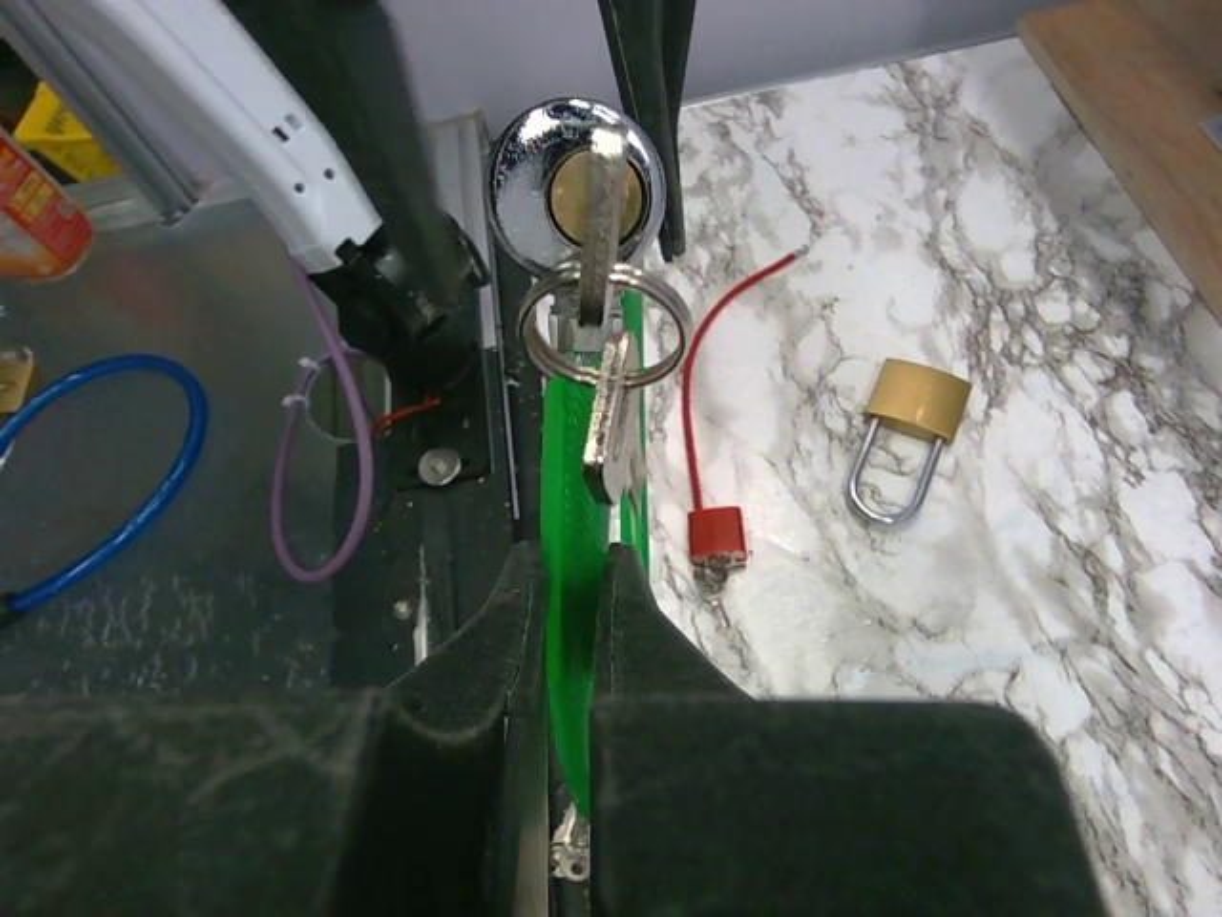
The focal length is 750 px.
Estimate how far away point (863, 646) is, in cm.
42.6
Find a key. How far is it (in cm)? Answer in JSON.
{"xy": [613, 459], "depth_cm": 12.1}
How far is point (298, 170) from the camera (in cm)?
39.8
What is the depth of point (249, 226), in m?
0.676
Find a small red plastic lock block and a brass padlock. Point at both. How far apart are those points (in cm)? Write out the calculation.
Small red plastic lock block: pixel (715, 530), depth: about 45.1 cm
Brass padlock: pixel (919, 400), depth: about 47.6 cm
Difference in the image plane: about 15.6 cm
Depth difference = 47.6 - 45.1 = 2.5 cm
Distance = sqrt(difference in the image plane^2 + depth difference^2) = sqrt(15.6^2 + 2.5^2) = 15.8 cm
